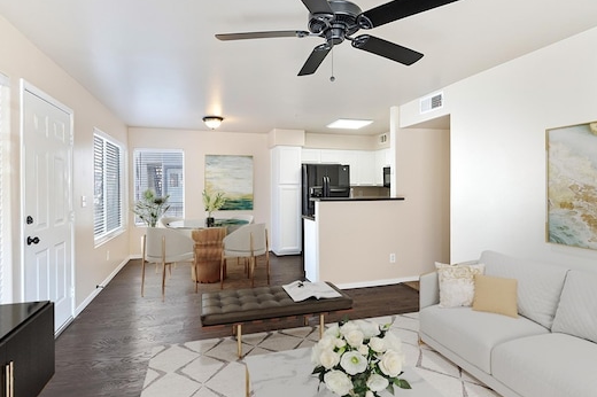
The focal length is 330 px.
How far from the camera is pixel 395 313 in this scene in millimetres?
3646

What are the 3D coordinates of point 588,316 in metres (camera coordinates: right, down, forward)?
(1.85, 0.75, 2.16)

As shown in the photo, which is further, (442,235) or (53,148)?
(442,235)

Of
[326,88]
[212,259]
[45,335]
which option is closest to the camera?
[45,335]

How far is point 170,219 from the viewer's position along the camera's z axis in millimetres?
5505

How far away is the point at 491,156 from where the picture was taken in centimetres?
339

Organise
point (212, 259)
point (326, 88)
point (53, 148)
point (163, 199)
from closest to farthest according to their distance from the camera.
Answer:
point (53, 148) → point (326, 88) → point (212, 259) → point (163, 199)

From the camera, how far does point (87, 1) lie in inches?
78.8

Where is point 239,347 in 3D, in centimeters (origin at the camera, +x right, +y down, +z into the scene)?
(-48, 120, 269)

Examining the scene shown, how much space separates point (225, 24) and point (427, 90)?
2.70 meters

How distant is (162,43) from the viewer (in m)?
2.58

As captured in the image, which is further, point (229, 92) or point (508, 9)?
point (229, 92)

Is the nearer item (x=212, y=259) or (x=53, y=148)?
(x=53, y=148)

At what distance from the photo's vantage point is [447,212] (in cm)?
508

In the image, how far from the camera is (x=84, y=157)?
389 centimetres

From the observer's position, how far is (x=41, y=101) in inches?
112

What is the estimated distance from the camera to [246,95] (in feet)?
13.5

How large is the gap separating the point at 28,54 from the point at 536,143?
430 centimetres

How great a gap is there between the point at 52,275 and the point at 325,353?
9.23ft

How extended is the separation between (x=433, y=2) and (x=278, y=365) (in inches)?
82.5

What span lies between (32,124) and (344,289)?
3840 millimetres

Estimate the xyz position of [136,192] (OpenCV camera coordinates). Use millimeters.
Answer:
(-3098, -124, 6283)

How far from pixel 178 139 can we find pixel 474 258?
5.41m
